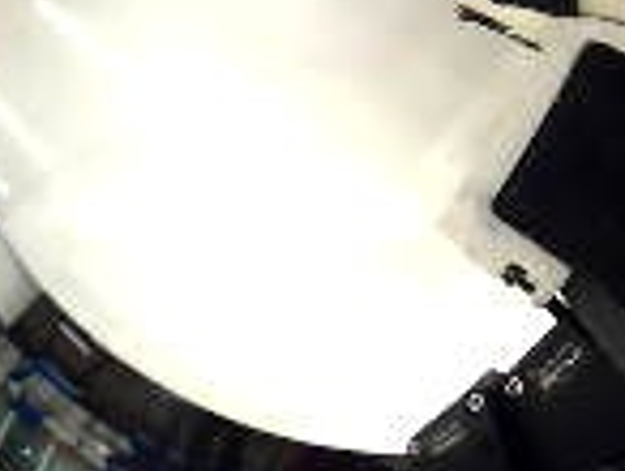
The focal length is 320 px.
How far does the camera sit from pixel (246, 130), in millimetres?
140

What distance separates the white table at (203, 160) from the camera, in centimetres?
15.6

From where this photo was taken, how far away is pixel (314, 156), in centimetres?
13.7

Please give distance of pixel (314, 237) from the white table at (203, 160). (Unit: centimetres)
6.4

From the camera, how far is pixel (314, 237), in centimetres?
16.3

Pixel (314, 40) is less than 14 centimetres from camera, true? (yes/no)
Yes

